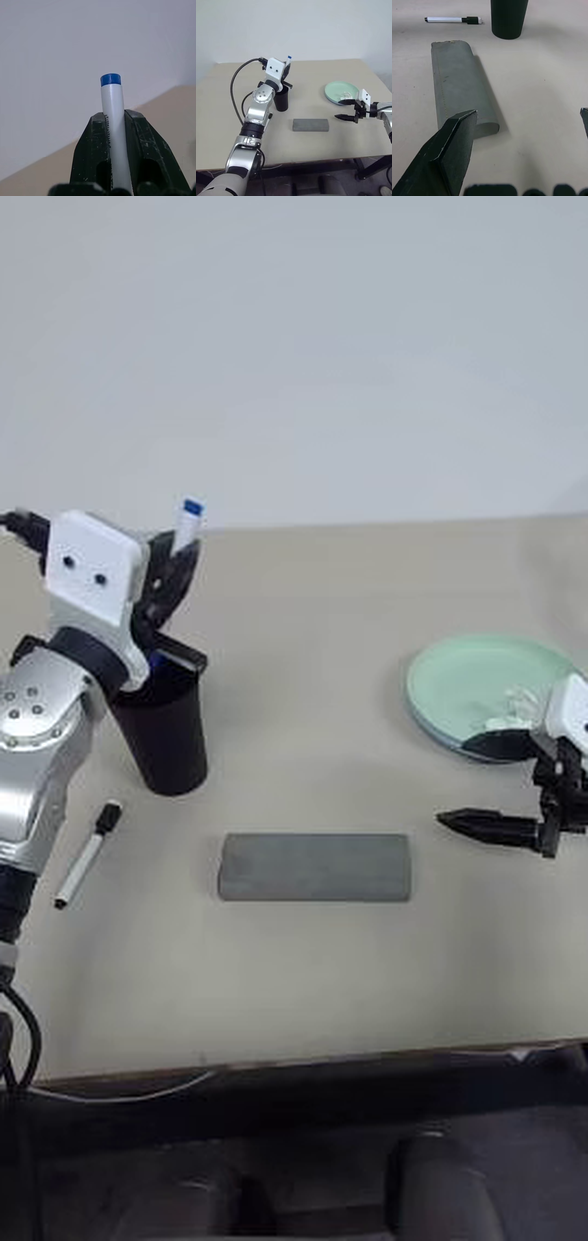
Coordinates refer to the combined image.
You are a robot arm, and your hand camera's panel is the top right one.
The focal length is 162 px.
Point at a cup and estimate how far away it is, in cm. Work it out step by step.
Location: (509, 18)
Edges: (491, 19), (523, 19)
Size in the image = 523 - 491 = 32 px
Physical size ≈ 5.8 cm
Depth = focal length · physical size / size in the image = 162 · 5.8 / 32 = 29.4 cm
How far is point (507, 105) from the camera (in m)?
0.203
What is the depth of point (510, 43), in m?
0.297
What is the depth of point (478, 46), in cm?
27.9
